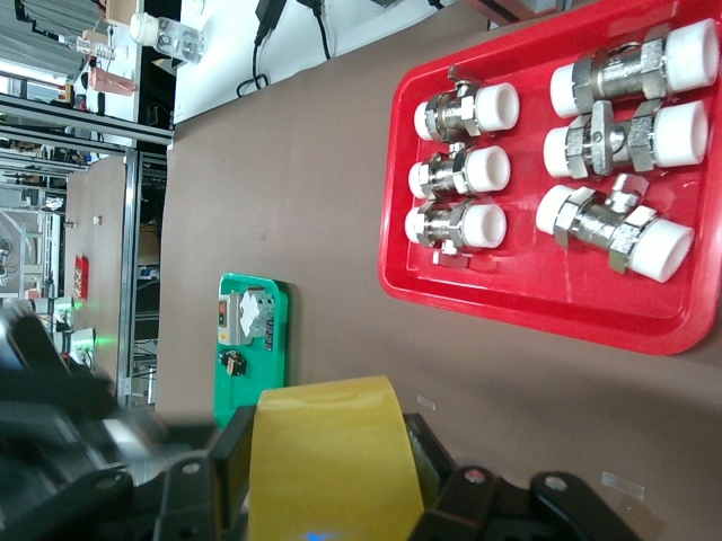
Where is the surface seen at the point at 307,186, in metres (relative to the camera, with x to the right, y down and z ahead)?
(-0.092, -0.141, 0.716)

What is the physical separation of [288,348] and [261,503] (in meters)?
0.64

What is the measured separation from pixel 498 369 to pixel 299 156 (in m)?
0.49

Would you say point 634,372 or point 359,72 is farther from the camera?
point 359,72

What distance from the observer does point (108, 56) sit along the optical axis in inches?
86.31

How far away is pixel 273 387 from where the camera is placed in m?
0.75

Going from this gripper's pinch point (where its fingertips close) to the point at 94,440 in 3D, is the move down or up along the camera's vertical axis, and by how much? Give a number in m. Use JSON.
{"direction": "down", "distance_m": 0.024}

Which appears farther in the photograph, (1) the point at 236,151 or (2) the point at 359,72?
(1) the point at 236,151

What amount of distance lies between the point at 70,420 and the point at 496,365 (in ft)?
1.16

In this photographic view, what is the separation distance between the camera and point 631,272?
13.19 inches

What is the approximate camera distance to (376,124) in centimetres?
58.4

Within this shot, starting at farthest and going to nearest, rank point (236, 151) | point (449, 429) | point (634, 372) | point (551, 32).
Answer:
point (236, 151) → point (449, 429) → point (551, 32) → point (634, 372)

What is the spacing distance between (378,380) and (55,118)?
1.28m

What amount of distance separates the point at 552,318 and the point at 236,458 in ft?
1.01

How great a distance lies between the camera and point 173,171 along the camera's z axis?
1311 millimetres

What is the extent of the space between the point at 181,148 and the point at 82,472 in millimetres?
1208

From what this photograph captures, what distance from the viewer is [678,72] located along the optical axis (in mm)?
283

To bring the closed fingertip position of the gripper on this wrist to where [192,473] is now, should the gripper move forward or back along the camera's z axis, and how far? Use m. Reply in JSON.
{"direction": "back", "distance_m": 0.051}

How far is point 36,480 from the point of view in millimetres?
210

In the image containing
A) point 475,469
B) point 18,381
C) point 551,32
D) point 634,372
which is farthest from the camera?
point 551,32

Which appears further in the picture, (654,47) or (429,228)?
(429,228)

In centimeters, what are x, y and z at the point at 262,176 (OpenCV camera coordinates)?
(-19.6, -18.5, 84.2)

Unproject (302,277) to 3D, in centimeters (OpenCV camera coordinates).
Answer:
(-10.0, 0.9, 71.9)

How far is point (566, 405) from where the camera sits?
0.38 meters

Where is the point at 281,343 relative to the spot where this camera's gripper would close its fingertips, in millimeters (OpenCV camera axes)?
(-129, 61, 577)

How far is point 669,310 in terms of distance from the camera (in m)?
0.31

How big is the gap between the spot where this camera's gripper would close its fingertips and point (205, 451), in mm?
96
